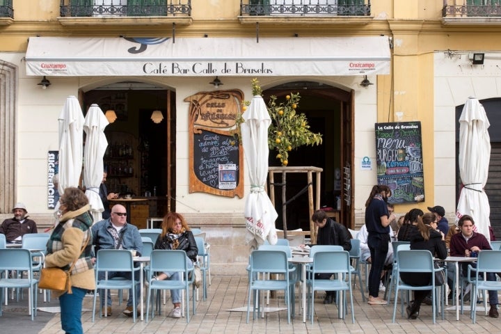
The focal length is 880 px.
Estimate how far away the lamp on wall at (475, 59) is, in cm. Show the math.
Opposite edges: (468, 58), (484, 58)
Real size ≈ 31.3 cm
Size in pixels = 484 − 468 = 16 px
Depth = focal length × real size ÷ size in pixels = 880 × 31.3 ÷ 16 = 1721.5 cm
